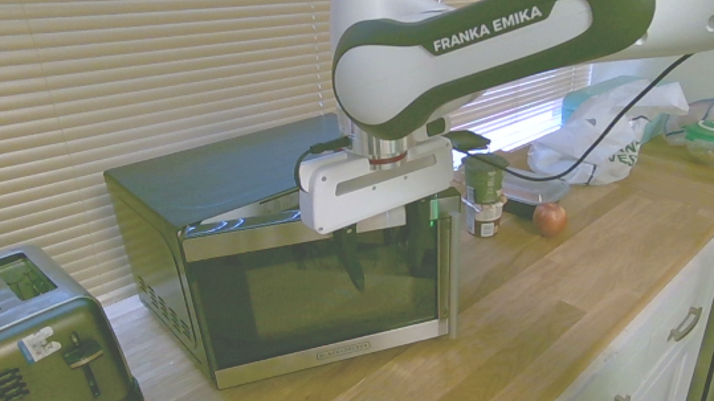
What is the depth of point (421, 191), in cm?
64.5
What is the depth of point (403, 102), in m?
0.42
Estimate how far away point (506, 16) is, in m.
0.36
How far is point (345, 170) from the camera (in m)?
0.56
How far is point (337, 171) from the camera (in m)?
0.56
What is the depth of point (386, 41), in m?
0.41
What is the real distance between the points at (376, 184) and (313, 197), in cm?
7.9
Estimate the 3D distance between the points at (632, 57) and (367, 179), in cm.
31.2
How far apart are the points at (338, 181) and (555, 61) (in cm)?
28.5
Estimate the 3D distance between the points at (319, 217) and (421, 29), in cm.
25.0
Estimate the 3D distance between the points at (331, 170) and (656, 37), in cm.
33.2
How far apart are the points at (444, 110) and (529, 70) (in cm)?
11.3
